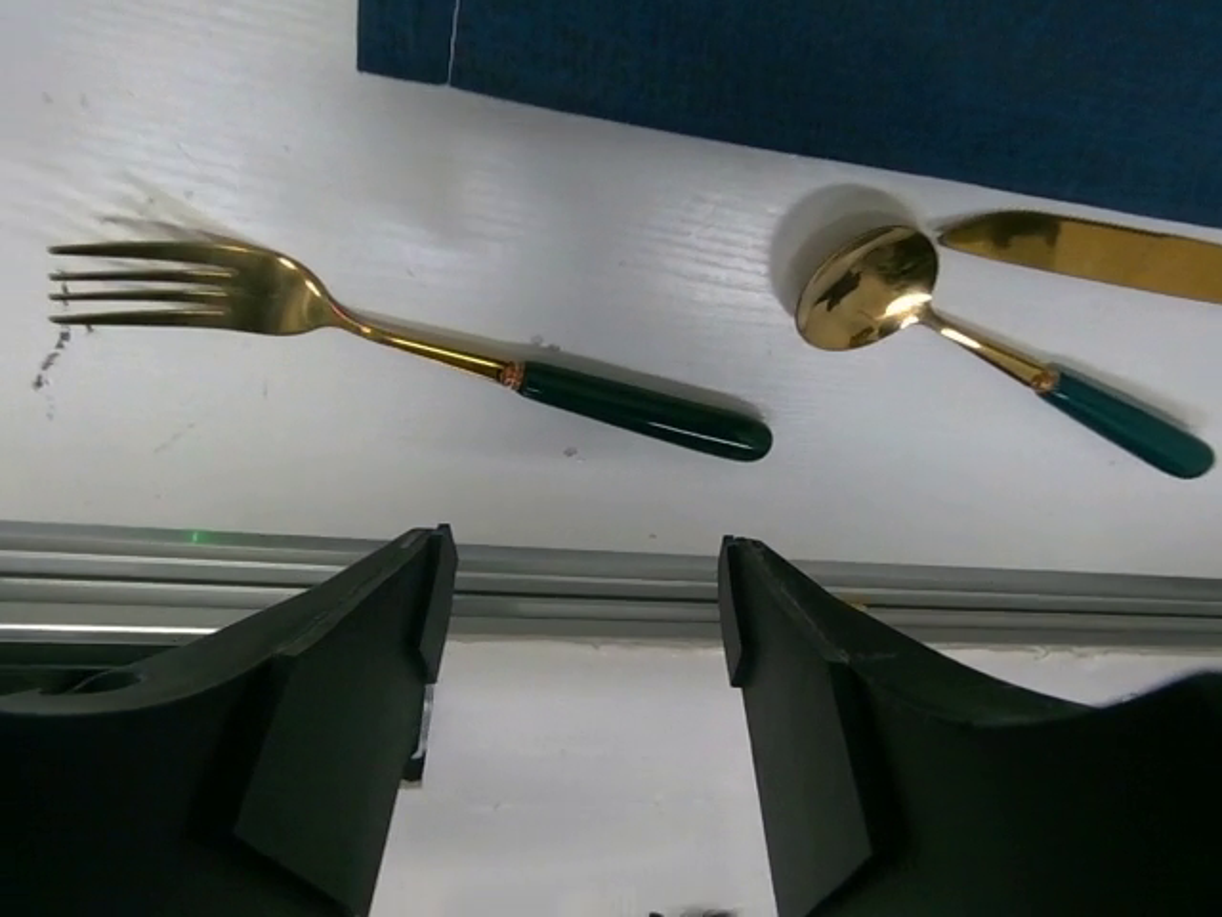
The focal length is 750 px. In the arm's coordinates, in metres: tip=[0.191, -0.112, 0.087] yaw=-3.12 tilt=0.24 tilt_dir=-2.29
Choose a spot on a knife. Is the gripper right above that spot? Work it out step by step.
Knife: pixel (1121, 256)
Spot straight below the gripper: (544, 344)
Offset right in the image ≈ 0.165 m
Offset up in the image ≈ 0.018 m
Image right, in the arm's axes = (cos(yaw), sin(yaw)) = (cos(-3.12), sin(-3.12)) = (-1.000, -0.022)
Image up, in the arm's axes = (-sin(yaw), cos(yaw)) = (0.022, -1.000)
Move = offset right × image right + offset up × image up = 0.165 × (-1.000, -0.022) + 0.018 × (0.022, -1.000) = (-0.165, -0.022) m
New position = tip + move = (0.191, -0.112) + (-0.165, -0.022) = (0.026, -0.134) m
Distance to move = √((-0.165)² + (-0.022)²) = 0.166 m
Lined up (within 0.02 m)? 0.166 ≥ 0.02, so no
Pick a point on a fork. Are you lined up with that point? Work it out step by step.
Fork: pixel (210, 285)
Spot straight below the gripper: (544, 344)
Offset right in the image ≈ -0.080 m
Offset up in the image ≈ 0.025 m
Image right, in the arm's axes = (cos(yaw), sin(yaw)) = (cos(-3.12), sin(-3.12)) = (-1.000, -0.022)
Image up, in the arm's axes = (-sin(yaw), cos(yaw)) = (0.022, -1.000)
Move = offset right × image right + offset up × image up = -0.080 × (-1.000, -0.022) + 0.025 × (0.022, -1.000) = (0.081, -0.023) m
New position = tip + move = (0.191, -0.112) + (0.081, -0.023) = (0.272, -0.135) m
Distance to move = √(0.081² + (-0.023)²) = 0.084 m
Lined up (within 0.02 m)? 0.084 ≥ 0.02, so no
